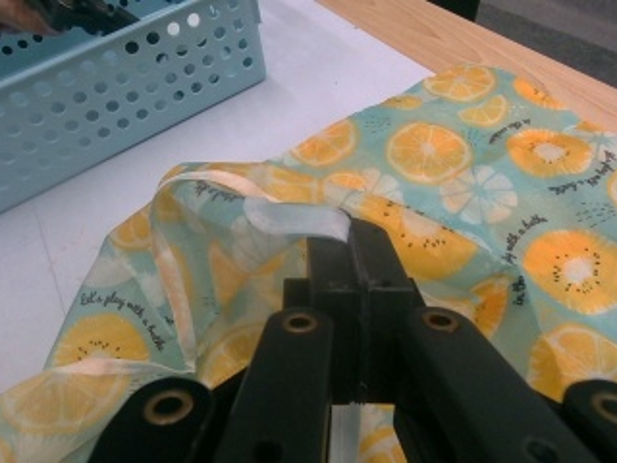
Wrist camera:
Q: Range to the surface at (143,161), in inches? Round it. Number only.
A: 12
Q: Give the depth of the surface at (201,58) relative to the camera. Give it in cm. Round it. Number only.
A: 29
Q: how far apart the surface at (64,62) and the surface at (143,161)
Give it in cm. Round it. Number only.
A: 8
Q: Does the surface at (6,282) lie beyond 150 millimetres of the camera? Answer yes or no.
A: yes
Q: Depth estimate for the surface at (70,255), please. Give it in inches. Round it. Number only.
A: 10
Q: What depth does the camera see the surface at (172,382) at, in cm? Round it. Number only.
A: 6
